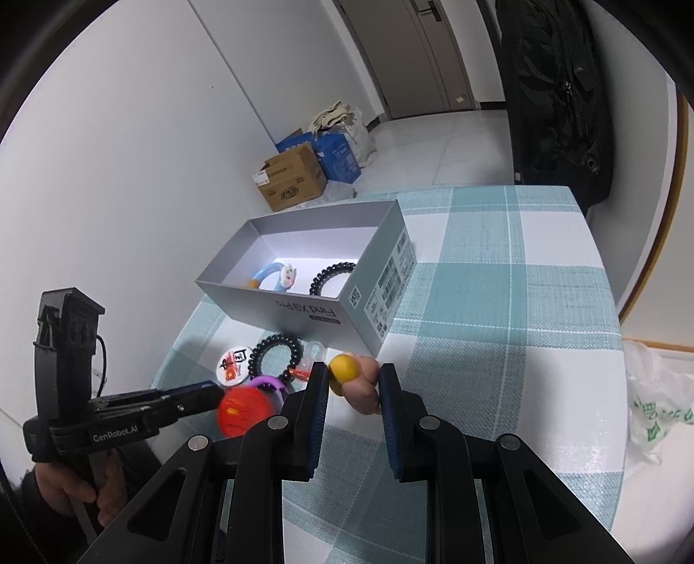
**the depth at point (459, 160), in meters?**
Point (459, 160) sits about 1.178 m away.

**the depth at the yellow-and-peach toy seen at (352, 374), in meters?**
The yellow-and-peach toy seen at (352, 374) sits about 0.113 m away.

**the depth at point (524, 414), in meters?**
Point (524, 414) sits about 0.115 m away.

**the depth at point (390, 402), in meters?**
Point (390, 402) sits about 0.091 m away.

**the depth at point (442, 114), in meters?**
Point (442, 114) sits about 1.811 m away.

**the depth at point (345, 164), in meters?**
Point (345, 164) sits about 1.300 m away.

